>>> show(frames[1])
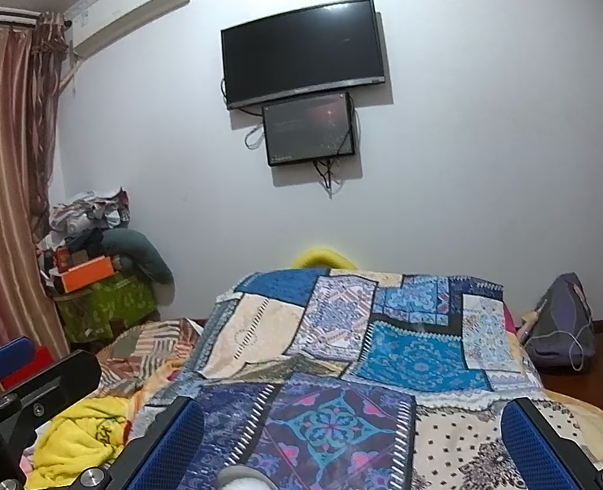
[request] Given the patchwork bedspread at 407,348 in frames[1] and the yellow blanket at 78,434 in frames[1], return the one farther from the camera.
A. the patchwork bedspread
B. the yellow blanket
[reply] A
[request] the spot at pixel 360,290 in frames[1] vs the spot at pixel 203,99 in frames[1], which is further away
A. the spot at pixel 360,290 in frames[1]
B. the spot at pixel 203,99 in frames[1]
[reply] B
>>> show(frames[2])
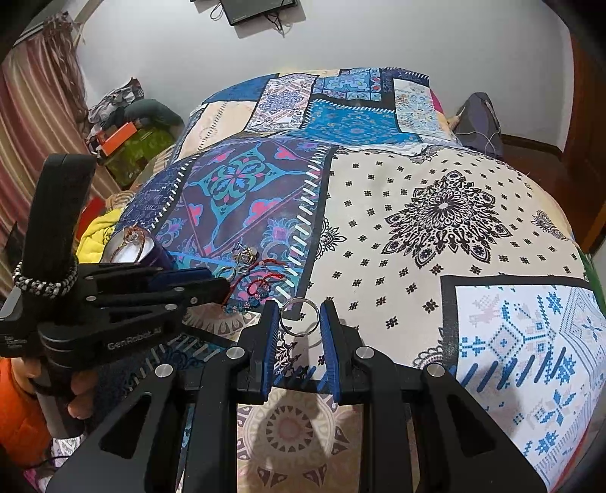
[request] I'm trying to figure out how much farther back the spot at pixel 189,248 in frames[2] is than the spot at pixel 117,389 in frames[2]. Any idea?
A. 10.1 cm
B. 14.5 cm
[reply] A
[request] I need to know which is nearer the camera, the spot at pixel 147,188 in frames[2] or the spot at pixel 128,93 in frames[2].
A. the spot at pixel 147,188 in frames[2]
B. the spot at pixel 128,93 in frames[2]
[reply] A
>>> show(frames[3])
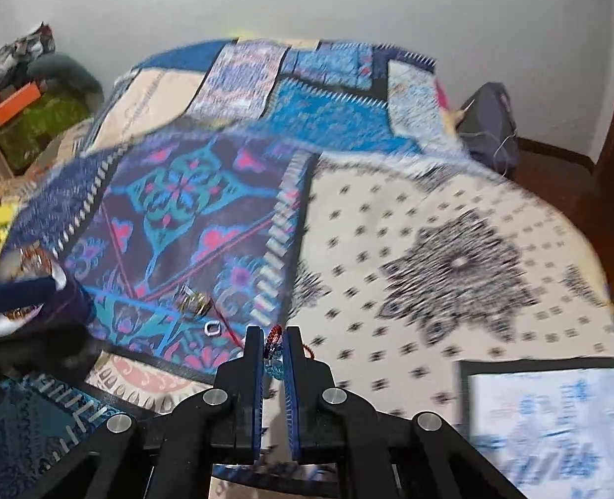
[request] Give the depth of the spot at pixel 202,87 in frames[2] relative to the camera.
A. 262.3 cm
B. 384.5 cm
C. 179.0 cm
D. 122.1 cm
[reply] D
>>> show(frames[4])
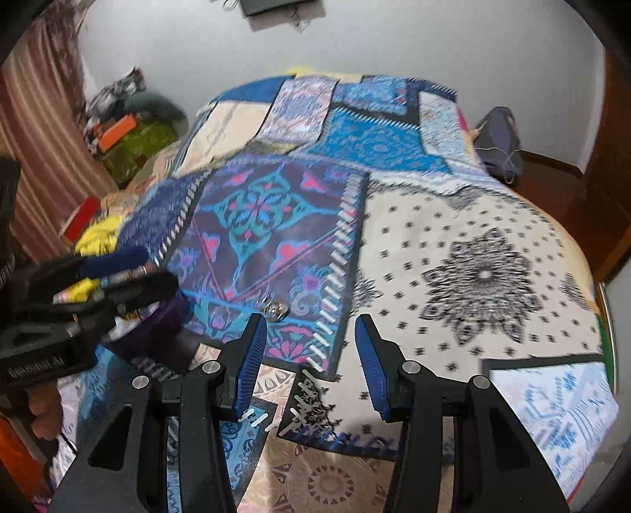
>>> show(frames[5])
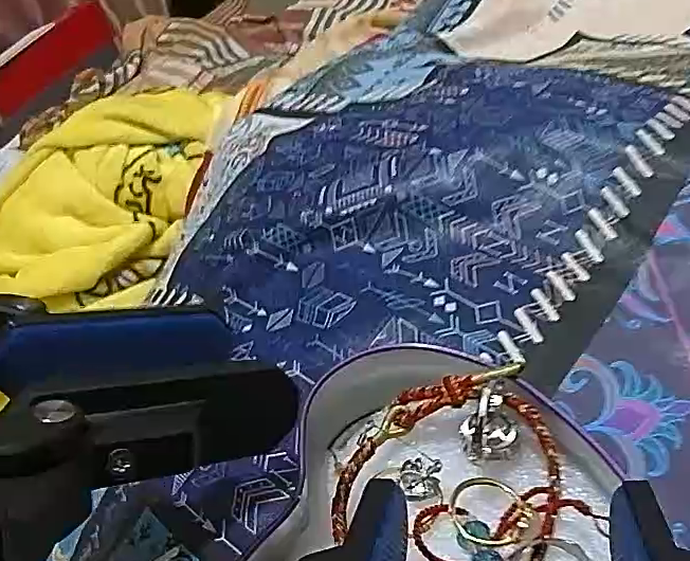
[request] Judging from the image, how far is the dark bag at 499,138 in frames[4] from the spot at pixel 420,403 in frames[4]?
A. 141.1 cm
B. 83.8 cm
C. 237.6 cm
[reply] A
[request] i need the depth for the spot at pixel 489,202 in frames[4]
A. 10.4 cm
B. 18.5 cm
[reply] B
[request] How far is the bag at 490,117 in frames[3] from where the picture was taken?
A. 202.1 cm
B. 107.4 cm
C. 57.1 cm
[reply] B
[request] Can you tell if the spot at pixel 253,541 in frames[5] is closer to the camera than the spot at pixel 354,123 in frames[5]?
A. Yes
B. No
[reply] A
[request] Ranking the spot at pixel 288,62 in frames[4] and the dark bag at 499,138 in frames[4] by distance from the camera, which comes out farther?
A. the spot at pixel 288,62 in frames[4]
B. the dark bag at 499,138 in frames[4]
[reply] A
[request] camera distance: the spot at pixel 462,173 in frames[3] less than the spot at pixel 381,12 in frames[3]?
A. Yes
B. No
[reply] A
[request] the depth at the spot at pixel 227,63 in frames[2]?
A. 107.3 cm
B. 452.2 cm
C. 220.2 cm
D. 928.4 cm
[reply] A
